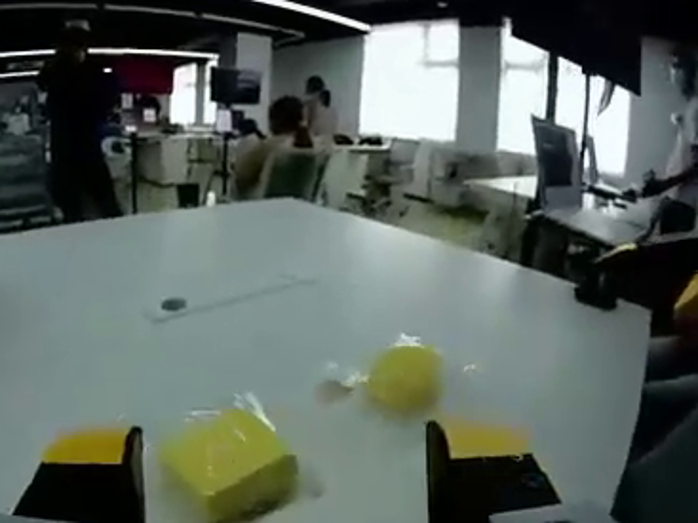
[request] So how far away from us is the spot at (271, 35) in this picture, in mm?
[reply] 6102 mm
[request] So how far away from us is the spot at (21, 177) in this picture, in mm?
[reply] 2187 mm
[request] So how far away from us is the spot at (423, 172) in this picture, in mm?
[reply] 4994 mm
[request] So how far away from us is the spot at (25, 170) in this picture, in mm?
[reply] 2201 mm
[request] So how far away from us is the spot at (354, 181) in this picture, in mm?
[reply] 4927 mm
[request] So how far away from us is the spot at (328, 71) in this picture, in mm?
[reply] 6048 mm
